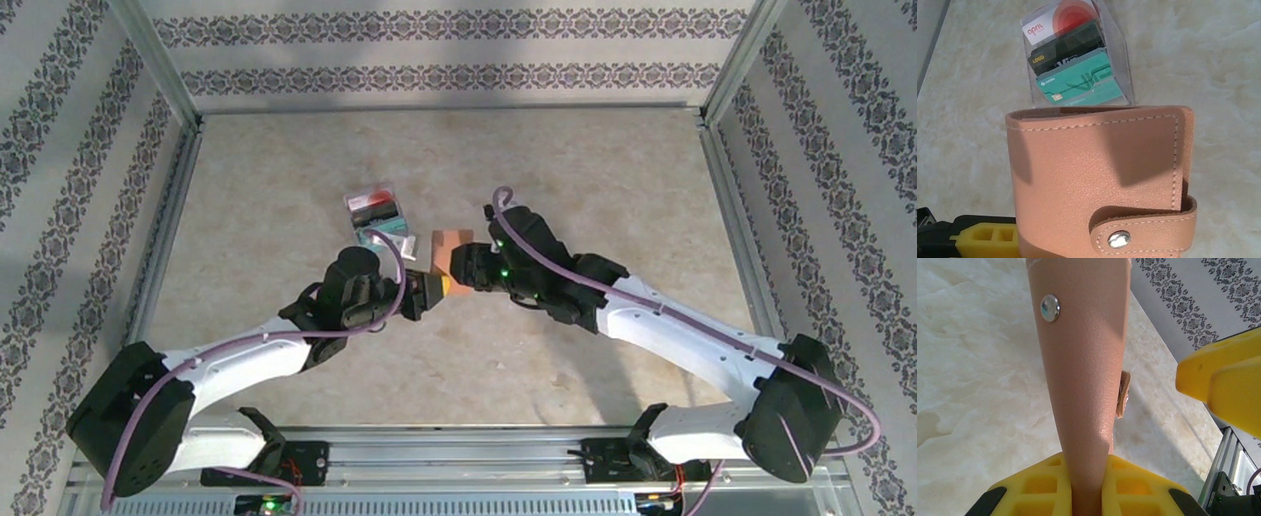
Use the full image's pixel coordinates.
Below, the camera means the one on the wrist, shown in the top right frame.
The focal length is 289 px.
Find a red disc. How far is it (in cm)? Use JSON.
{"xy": [1064, 18], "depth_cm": 30.5}
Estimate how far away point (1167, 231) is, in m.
0.118
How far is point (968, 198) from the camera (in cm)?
41.9
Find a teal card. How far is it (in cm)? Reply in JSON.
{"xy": [1078, 85], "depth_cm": 31.2}
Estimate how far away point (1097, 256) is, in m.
0.129
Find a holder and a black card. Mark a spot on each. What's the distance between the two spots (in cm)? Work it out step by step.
Holder: pixel (1097, 176), depth ~ 11.1 cm
Black card: pixel (1067, 50), depth ~ 31.0 cm
Difference across the image ~ 13.0 cm
Depth difference = 31.0 - 11.1 = 19.9 cm
Distance = sqrt(difference across the image**2 + depth difference**2) = sqrt(13.0**2 + 19.9**2) = 23.8 cm
